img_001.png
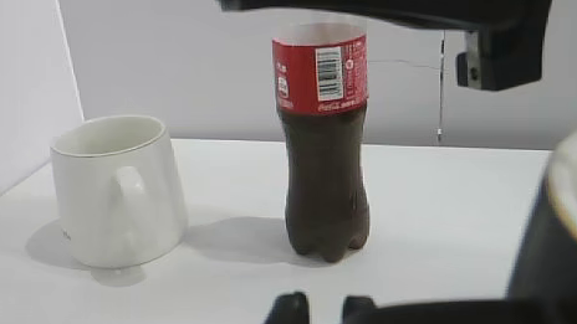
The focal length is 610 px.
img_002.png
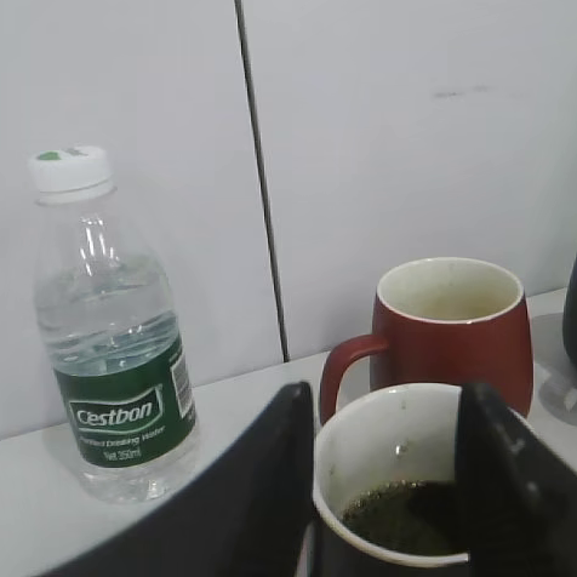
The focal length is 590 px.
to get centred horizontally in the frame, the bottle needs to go right.
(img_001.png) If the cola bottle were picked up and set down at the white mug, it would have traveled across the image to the left.
